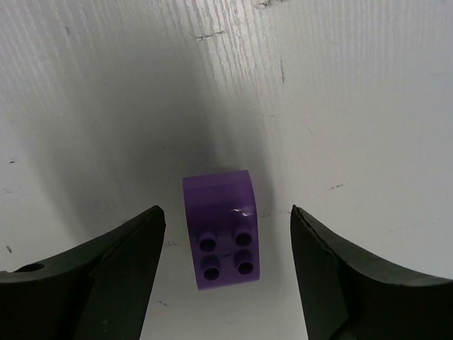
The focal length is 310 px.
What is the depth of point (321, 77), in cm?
15.8
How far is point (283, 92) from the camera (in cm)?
15.8
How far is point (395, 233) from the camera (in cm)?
20.9
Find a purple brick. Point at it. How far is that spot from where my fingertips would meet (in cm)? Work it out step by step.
Where the fingertips would meet: pixel (226, 212), depth ≈ 14.9 cm
Purple brick: pixel (221, 209), depth ≈ 13.6 cm
Ahead = object depth − fingertip depth = 13.6 − 14.9 = -1.3 cm
Right of the fingertips ≈ -0.2 cm
Down from the fingertips ≈ -0.3 cm
Total distance = √(ahead² + right² + down²) = √((-1.3)² + (-0.2)² + (-0.3)²) = 1.3 cm
